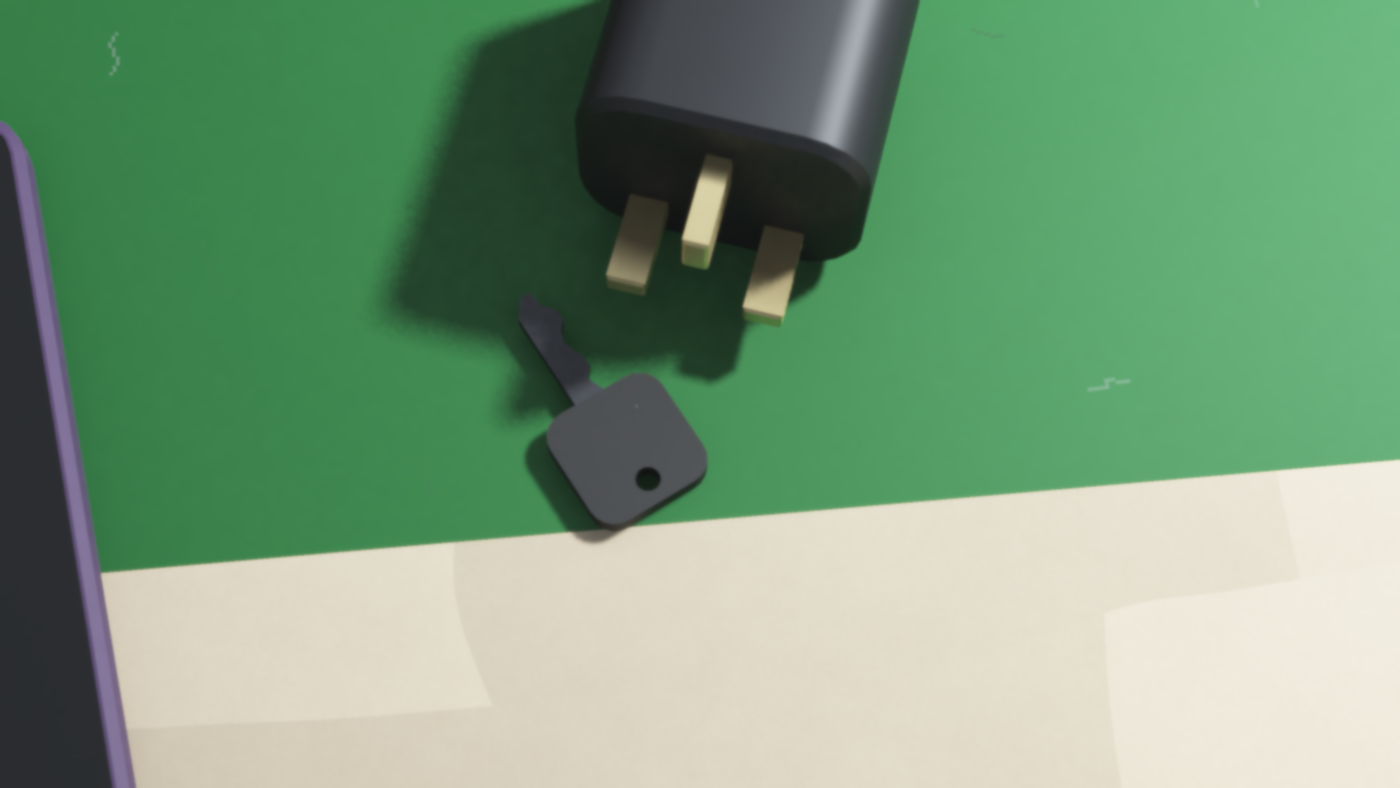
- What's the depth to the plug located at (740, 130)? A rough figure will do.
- About 12 in.
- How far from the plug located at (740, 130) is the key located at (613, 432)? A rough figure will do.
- They're about 2 in apart.
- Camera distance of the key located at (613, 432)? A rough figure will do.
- The camera is 13 in from the key located at (613, 432).
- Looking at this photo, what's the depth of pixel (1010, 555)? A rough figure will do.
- I'd estimate 13 in.
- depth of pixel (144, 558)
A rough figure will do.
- I'd say 13 in.
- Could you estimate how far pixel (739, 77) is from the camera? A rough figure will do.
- 12 in.
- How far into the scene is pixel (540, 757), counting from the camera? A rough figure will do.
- Roughly 12 in from the viewpoint.
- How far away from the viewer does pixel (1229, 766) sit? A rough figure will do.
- 12 in.
